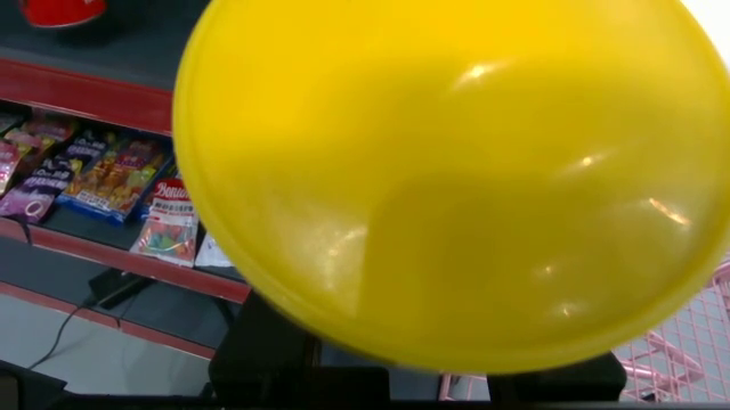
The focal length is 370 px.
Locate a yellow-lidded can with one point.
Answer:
(457,171)

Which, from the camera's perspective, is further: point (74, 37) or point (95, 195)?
point (95, 195)

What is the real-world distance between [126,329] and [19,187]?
48.4 cm

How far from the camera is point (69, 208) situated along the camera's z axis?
2.439 ft

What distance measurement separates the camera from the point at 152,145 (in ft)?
2.654

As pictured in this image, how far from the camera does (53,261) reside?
43.43 inches

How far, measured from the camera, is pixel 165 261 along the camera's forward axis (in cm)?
68.3

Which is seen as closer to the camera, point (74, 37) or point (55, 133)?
point (74, 37)

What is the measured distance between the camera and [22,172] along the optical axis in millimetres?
791

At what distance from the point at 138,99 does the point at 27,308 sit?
3.921 ft

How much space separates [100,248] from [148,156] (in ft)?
0.685

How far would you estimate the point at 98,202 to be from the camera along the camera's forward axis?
2.377 ft

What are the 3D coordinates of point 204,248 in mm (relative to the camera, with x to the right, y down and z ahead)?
(-291, 80, 688)

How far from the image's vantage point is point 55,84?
13.34 inches

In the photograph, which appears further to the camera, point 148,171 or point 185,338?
point 185,338

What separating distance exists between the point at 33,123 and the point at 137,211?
15.88 inches

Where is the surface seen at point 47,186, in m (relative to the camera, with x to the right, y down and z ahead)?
(-0.649, -0.040, 0.766)

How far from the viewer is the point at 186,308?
1036 millimetres
